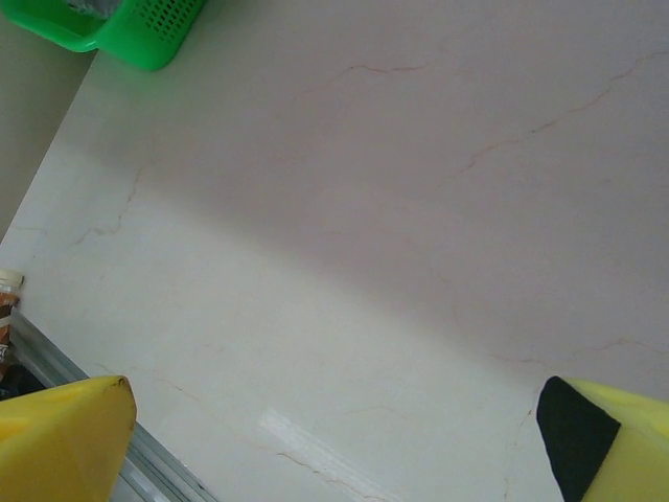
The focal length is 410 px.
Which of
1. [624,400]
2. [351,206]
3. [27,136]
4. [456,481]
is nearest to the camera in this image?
[624,400]

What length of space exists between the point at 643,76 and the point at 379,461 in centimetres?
34.4

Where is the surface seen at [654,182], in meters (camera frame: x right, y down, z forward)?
(0.222, -0.047, 0.279)

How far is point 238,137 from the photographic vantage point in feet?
1.43

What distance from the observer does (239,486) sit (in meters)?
0.35

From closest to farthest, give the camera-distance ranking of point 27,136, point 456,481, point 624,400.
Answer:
point 624,400
point 456,481
point 27,136

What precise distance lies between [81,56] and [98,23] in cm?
8.6

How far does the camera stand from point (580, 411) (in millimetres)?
80

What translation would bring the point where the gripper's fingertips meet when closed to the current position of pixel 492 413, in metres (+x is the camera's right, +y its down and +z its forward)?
(0.111, 0.080, 0.193)

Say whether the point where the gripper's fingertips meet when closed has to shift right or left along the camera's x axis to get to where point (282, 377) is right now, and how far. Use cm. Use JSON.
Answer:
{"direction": "left", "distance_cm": 4.5}

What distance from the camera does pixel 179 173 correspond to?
0.46 metres

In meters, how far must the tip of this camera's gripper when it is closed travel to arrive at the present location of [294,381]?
0.27

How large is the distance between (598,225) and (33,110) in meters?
0.71

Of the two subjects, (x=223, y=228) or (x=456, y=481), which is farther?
(x=223, y=228)

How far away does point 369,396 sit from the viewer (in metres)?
0.32

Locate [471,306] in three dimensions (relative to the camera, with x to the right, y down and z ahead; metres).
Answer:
(0.105, 0.042, 0.307)

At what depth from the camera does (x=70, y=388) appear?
8.3cm

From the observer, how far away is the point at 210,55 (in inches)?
19.01

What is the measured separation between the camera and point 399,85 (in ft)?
1.23

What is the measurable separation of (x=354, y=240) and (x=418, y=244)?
0.06m

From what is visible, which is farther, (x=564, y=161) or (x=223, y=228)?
(x=223, y=228)

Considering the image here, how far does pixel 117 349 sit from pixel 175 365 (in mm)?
83

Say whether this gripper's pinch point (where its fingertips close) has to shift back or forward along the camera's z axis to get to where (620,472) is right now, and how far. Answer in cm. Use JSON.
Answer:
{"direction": "back", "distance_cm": 2.4}

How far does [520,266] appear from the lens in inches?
11.84

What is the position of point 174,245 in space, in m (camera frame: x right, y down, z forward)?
(-0.170, -0.006, 0.439)

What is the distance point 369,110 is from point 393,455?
0.963 feet

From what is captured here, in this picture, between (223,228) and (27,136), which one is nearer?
(223,228)
